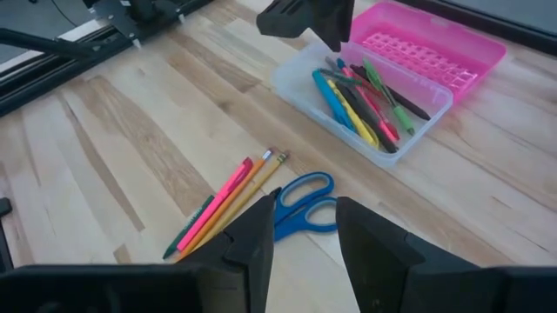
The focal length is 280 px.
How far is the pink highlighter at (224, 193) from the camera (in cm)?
33.1
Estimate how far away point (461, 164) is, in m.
0.333
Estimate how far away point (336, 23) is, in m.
0.327
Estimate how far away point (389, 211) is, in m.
0.313
